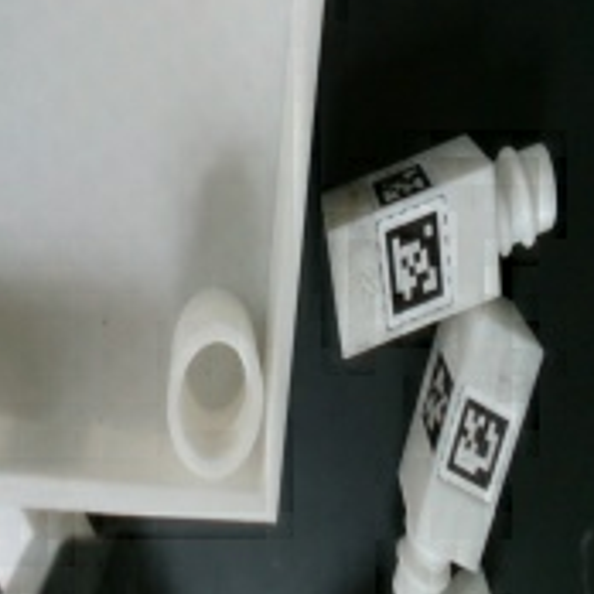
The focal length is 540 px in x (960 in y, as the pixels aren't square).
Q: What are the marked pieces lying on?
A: A dark surface
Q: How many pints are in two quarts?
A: Four pints
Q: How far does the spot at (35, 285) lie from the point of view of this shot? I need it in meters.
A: It's about 0.207 m away.
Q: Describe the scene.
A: A large white panel with a raised rim and a hollow round socket near its corner fills the left side. To its right, two white blocky pieces with threaded ends and black-and-white square markers lie on a dark surface.
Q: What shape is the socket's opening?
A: It is a round hole, seen at an angle as an oval.
